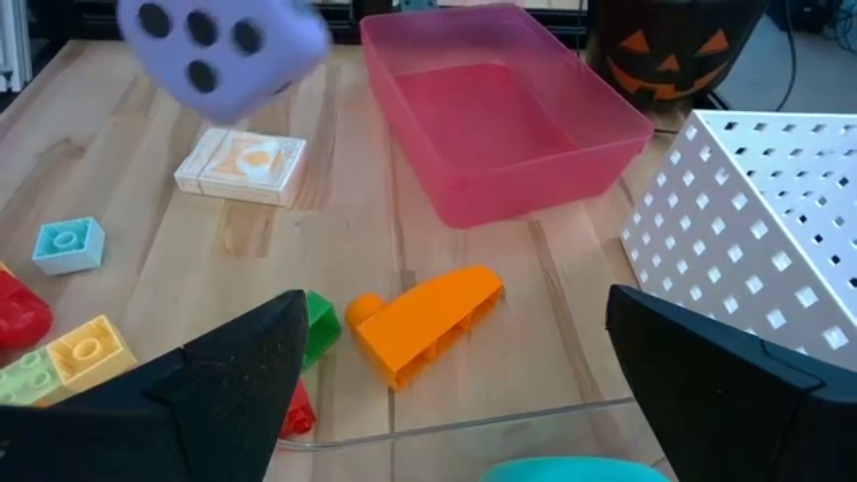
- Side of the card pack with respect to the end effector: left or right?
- Left
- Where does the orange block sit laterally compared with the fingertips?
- 1 cm to the left
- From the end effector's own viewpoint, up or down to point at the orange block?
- Down
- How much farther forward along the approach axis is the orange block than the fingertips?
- 14 cm
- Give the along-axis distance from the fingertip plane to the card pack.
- 26 cm
